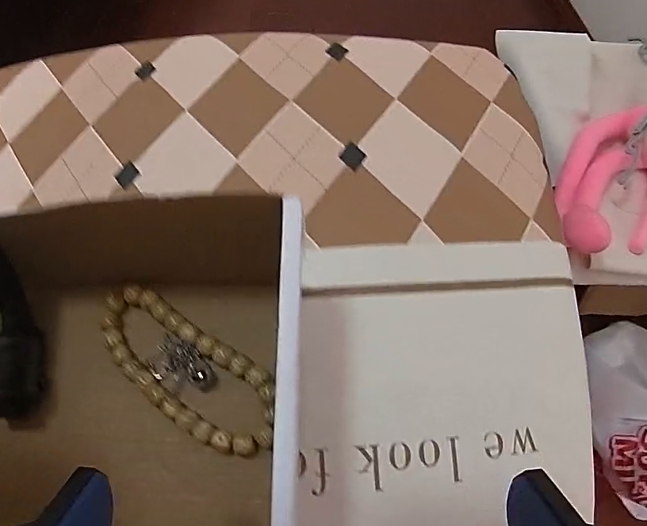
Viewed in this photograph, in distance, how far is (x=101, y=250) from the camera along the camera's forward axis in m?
0.187

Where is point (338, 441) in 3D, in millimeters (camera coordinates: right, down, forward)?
(6, 74, 195)

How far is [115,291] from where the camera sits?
8.42 inches

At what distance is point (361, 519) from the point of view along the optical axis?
181mm

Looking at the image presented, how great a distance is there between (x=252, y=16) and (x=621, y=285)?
0.906 metres

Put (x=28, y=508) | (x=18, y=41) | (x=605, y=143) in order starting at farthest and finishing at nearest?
(x=18, y=41) → (x=605, y=143) → (x=28, y=508)

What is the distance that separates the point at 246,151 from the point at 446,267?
0.395 ft

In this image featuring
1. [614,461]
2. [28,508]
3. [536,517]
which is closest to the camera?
[536,517]

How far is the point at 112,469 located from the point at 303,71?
0.241 m

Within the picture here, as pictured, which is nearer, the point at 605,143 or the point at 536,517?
the point at 536,517

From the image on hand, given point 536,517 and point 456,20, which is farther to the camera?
point 456,20

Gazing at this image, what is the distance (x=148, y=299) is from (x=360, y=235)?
10.4 centimetres

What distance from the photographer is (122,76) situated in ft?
0.930

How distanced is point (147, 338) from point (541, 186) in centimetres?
22.1

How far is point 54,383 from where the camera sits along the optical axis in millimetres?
198

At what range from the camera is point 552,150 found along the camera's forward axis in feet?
1.936

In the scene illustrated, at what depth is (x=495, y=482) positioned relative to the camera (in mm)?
188

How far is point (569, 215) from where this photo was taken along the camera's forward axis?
48.3 cm

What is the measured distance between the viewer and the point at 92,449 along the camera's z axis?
18.7cm

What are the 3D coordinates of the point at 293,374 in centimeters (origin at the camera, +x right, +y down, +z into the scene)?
(-0.8, 3.1, 13.5)

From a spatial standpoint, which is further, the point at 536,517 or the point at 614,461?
the point at 614,461

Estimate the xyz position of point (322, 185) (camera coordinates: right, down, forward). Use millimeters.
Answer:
(0, -40, 248)

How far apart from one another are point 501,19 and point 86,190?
3.683 feet
